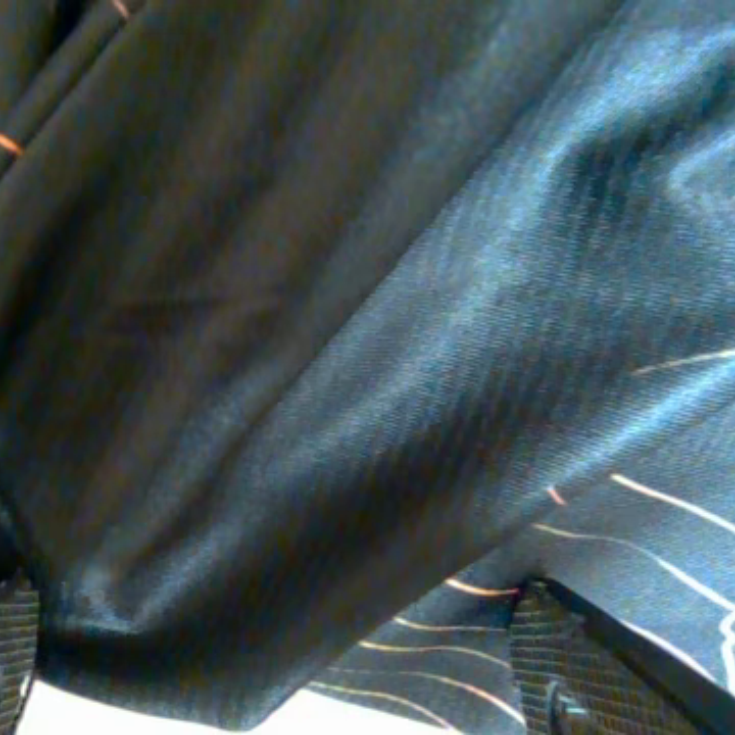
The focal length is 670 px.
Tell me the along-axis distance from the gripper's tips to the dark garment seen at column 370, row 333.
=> 6 millimetres
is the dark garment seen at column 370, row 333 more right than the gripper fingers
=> Yes
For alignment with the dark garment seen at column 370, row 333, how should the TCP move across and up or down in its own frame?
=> 12 millimetres right / 40 millimetres up
